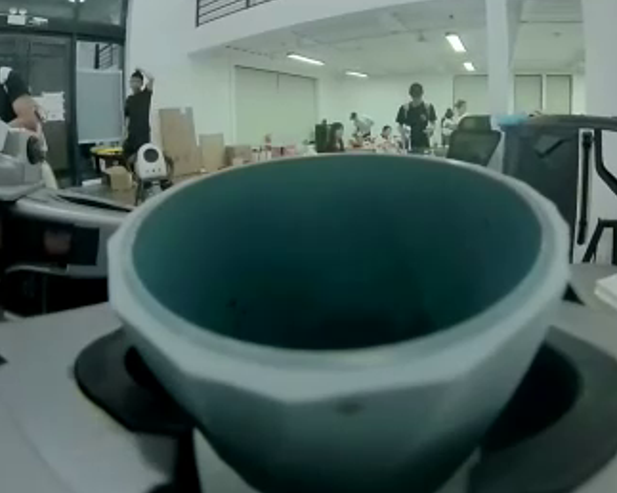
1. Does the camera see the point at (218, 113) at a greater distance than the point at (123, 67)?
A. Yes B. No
A.
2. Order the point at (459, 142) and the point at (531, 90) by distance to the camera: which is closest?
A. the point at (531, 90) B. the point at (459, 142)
B.
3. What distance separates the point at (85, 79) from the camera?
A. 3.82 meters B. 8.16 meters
A.
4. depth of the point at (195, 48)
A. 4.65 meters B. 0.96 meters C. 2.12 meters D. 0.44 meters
A.
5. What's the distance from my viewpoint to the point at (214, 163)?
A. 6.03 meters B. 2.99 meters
A.
